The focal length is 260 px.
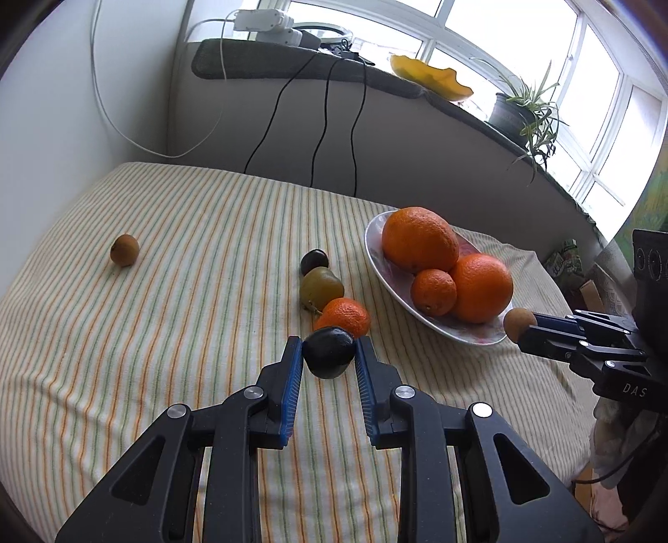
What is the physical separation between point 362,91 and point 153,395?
490 mm

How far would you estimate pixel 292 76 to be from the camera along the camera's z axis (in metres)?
0.33

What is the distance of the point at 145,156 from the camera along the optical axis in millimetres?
330

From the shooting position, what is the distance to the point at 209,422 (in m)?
0.07

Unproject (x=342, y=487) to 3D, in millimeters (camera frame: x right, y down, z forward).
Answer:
(8, 118, 109)

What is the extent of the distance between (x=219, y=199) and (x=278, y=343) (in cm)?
18.1

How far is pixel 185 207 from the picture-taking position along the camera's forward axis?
0.23m

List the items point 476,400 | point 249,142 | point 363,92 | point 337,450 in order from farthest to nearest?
point 249,142
point 363,92
point 476,400
point 337,450

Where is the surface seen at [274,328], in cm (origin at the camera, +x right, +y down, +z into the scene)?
(-3.8, 3.5, 17.5)

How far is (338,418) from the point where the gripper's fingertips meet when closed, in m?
0.05

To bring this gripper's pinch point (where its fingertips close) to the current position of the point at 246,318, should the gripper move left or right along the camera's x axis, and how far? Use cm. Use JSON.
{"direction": "left", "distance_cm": 5.8}

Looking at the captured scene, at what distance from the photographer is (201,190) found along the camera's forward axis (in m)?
0.26

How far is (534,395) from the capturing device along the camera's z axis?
0.18 metres

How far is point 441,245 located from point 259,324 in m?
0.15

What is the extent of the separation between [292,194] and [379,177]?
0.26 meters

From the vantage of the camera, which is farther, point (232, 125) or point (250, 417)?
point (232, 125)

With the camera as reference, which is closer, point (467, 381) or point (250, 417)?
point (250, 417)

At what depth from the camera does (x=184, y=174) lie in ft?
0.90

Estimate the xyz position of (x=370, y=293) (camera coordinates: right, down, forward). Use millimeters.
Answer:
(36, 13, 226)

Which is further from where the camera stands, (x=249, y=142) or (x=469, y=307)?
(x=249, y=142)

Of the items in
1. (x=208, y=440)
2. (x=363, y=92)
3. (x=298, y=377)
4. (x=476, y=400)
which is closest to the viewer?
(x=208, y=440)

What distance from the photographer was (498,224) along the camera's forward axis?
0.58m

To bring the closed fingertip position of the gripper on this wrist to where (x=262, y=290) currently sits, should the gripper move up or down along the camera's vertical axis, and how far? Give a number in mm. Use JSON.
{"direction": "up", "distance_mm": 25}

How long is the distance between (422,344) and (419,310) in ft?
0.10

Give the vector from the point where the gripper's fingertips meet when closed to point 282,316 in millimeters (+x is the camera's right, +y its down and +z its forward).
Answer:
(-34, -7, 53)

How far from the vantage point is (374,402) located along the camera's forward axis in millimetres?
77

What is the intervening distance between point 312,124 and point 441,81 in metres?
0.27
